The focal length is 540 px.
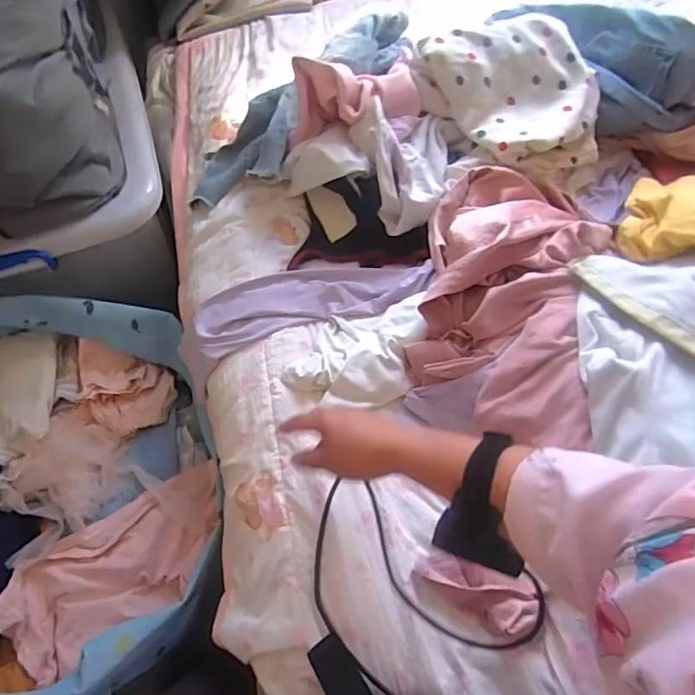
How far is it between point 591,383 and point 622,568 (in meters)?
0.27

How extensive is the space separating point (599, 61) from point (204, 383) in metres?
0.73

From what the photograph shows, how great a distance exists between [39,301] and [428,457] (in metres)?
0.72

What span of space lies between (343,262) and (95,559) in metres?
0.53

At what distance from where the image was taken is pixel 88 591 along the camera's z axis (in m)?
0.72

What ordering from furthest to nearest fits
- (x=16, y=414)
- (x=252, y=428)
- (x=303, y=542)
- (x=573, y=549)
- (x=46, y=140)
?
(x=16, y=414), (x=46, y=140), (x=252, y=428), (x=303, y=542), (x=573, y=549)

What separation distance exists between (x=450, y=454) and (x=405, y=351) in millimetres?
252

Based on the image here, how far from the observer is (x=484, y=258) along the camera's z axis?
0.60m

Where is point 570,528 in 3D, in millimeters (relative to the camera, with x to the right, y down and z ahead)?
(132, 107, 317)

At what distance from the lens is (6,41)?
62.4 centimetres

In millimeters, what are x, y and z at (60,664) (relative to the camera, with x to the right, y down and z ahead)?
(-374, 413, 689)

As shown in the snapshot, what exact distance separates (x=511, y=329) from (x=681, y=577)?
1.223 ft

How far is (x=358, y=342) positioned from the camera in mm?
650

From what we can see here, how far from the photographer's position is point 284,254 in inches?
28.68

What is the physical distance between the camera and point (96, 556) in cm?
73.1

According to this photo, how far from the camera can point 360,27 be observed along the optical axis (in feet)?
2.74

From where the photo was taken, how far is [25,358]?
0.88m

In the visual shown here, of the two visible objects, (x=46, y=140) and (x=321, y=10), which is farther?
(x=321, y=10)

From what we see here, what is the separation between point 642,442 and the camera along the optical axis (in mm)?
491

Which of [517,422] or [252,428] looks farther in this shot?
[252,428]

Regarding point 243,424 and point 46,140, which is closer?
point 243,424

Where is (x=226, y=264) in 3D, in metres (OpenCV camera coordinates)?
(-0.166, -0.114, 0.732)

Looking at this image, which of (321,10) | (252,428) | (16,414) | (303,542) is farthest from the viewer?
(321,10)
